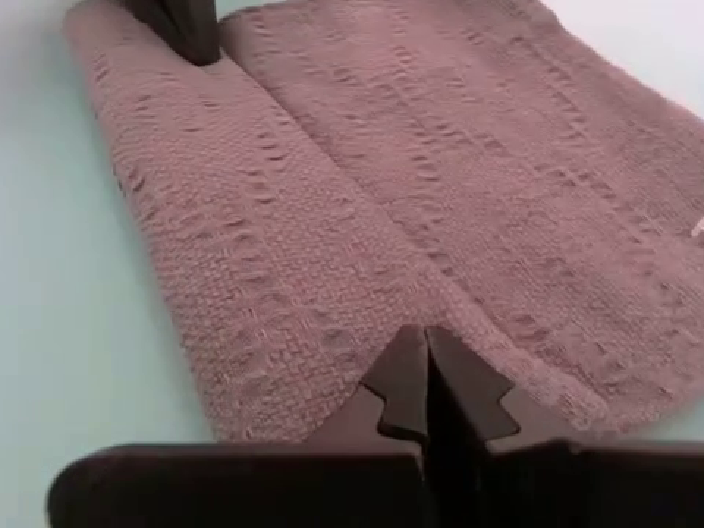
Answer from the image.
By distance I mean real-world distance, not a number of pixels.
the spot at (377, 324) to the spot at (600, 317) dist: 0.08 meters
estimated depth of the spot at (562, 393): 0.14 meters
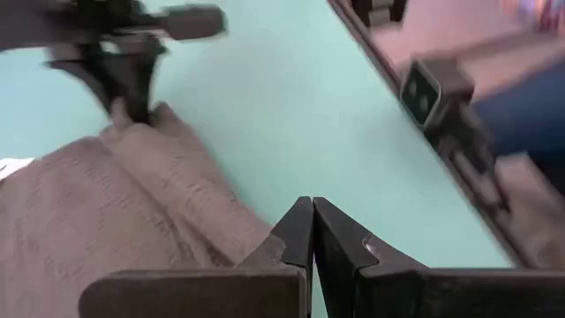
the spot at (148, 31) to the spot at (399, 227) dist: 0.24 meters
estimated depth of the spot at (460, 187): 0.22 meters
